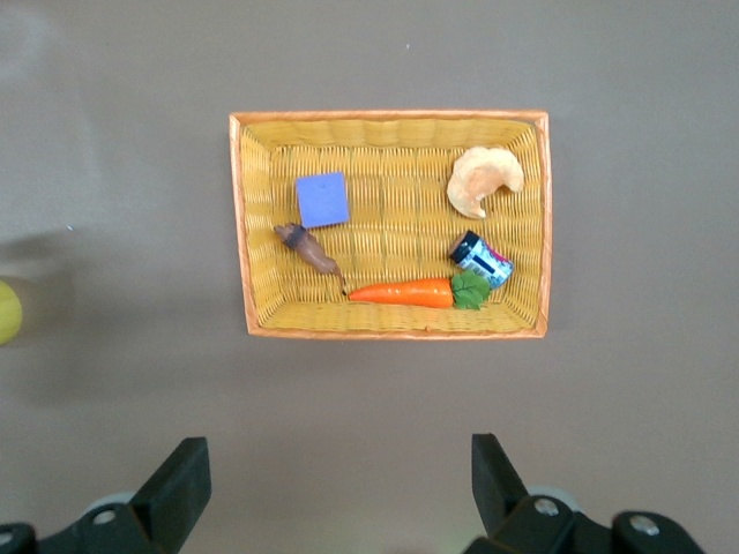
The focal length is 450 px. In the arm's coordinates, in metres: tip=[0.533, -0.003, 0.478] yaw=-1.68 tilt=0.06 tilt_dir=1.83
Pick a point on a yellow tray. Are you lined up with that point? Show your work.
Yellow tray: pixel (245, 231)
Going straight down, the gripper lands at: (380, 274)
Gap right in the image ~ -0.170 m
Gap up in the image ~ 0.065 m
Image right, in the arm's axes = (cos(yaw), sin(yaw)) = (cos(-1.68), sin(-1.68)) = (-0.109, -0.994)
Image up, in the arm's axes = (-sin(yaw), cos(yaw)) = (0.994, -0.109)
Move = gap right * image right + gap up * image up = -0.170 * (-0.109, -0.994) + 0.065 * (0.994, -0.109) = (0.083, 0.162) m
New position = tip + move = (0.533, -0.003) + (0.083, 0.162) = (0.616, 0.159) m
Length of the move = sqrt(0.083**2 + 0.162**2) = 0.182 m
Lined up (within 0.02 m)? 0.182 >= 0.02, so no
